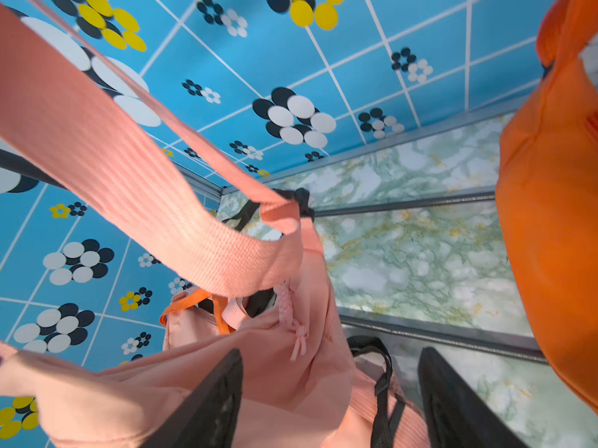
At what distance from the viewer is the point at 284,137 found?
1.946 feet

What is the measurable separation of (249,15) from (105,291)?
0.68 m

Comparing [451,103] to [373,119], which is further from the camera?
[373,119]

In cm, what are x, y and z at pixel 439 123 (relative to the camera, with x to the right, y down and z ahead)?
(26.2, -17.5, 43.6)

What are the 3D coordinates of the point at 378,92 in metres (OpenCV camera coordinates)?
(0.143, -0.219, 0.430)

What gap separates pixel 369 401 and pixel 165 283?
68.3 cm

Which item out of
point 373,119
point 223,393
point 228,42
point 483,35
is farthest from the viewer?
point 373,119

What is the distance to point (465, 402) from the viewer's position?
0.06 meters

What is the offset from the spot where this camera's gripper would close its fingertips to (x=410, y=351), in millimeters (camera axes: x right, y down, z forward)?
(148, 118, 246)

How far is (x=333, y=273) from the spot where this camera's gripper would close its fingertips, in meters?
0.38

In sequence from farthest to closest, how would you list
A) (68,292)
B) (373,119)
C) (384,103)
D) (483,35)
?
(68,292) > (373,119) > (384,103) > (483,35)

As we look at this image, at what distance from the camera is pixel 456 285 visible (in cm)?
33.0

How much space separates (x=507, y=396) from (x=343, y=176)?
410 millimetres

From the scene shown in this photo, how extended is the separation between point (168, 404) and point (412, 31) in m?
0.45

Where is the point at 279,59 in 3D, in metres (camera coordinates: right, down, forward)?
(-0.030, -0.256, 0.418)

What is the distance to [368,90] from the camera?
0.43 meters

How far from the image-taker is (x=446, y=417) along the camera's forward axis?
7.1 centimetres

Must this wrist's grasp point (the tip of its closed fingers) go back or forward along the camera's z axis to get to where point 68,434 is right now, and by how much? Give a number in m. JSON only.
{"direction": "forward", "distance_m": 0.048}

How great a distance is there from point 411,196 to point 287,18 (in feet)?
1.04

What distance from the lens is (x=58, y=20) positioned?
0.43m

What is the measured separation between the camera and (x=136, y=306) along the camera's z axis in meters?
0.74

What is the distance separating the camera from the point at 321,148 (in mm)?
597

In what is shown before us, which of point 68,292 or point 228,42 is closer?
point 228,42

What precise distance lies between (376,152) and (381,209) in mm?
128

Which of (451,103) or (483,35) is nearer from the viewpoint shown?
(483,35)

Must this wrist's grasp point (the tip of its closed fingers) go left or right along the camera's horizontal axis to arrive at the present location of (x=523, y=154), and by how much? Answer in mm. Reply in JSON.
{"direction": "right", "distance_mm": 167}

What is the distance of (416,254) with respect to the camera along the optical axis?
1.241 ft
